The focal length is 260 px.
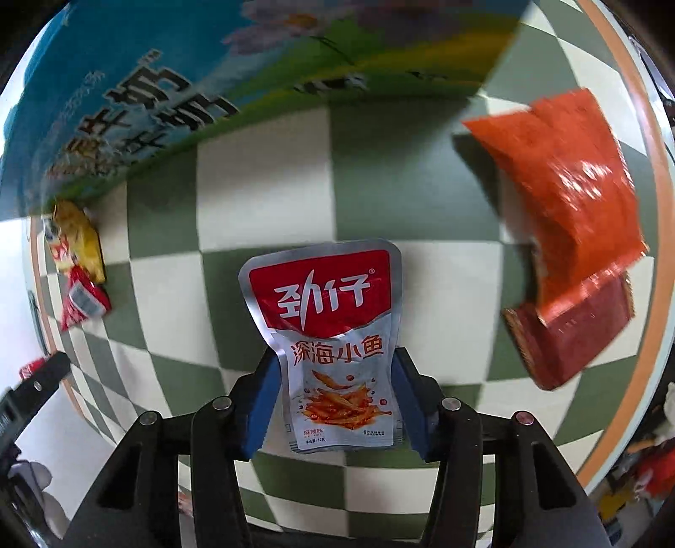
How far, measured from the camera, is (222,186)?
13.7cm

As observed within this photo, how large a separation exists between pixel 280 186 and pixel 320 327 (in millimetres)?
77

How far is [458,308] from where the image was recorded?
12.5 cm

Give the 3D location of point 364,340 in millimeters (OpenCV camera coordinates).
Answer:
(12, 23, 110)

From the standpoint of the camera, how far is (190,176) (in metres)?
0.139

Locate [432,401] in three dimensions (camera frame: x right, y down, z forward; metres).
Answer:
(0.031, 0.037, 0.074)

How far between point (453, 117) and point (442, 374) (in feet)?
0.458

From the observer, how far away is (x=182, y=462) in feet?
0.722

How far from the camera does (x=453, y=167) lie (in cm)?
11.0

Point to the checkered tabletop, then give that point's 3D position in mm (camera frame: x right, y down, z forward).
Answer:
(262, 194), at (-41, -50, 133)

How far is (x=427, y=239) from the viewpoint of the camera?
12.2 cm

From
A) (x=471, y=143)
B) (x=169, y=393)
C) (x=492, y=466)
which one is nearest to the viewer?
(x=471, y=143)

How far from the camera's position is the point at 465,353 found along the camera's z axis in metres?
0.129

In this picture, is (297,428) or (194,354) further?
(194,354)

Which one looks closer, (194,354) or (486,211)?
(486,211)

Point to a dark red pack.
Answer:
(578, 337)

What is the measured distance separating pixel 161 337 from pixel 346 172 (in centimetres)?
18.5

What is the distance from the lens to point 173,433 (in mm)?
58

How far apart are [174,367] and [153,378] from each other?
0.045 metres

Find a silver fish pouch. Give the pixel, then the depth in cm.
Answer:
(333, 337), 11.1 cm
